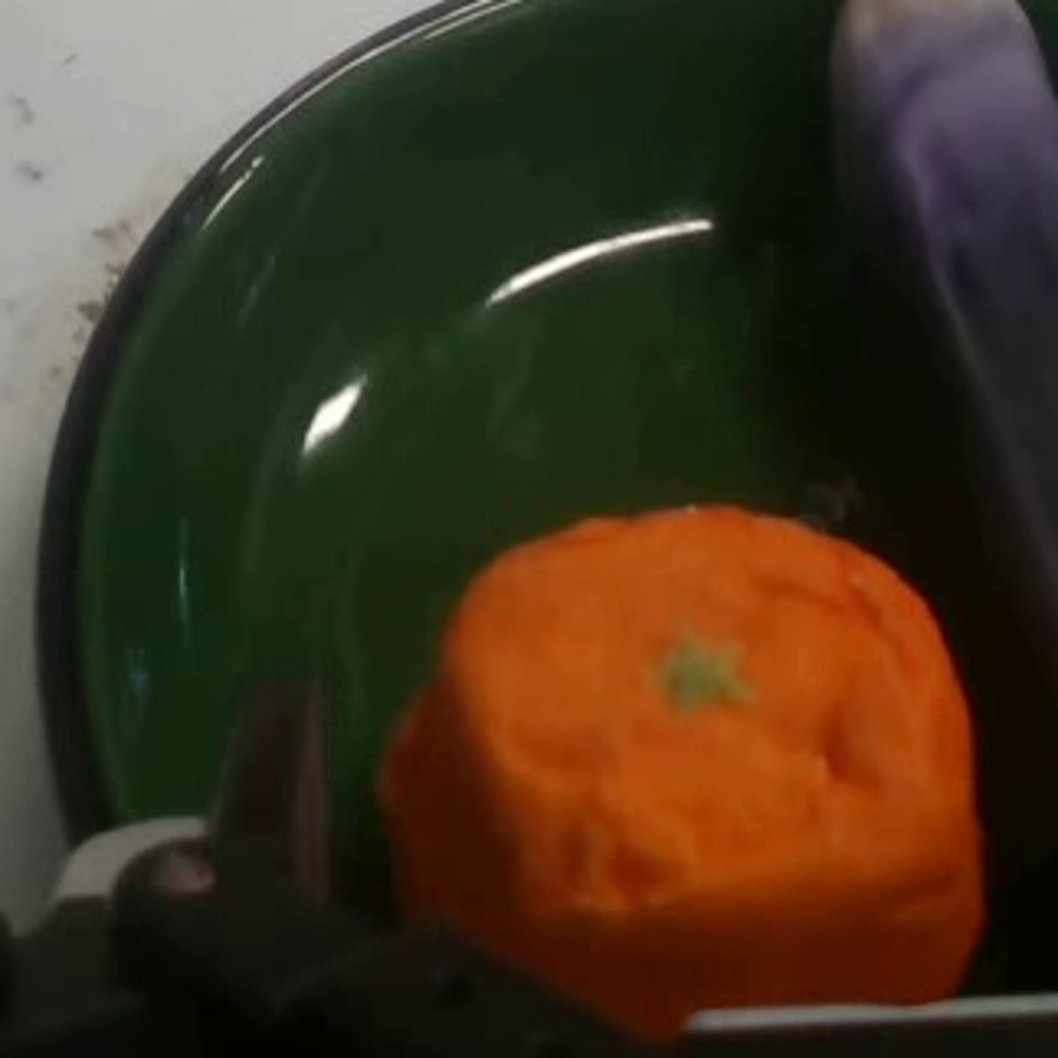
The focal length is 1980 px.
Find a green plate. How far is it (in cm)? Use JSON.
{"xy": [506, 280], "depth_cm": 28.9}
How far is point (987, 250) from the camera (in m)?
0.257
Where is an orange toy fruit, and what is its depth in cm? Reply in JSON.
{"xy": [676, 777], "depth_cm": 19.0}
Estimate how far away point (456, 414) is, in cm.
27.4
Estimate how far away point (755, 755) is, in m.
0.192
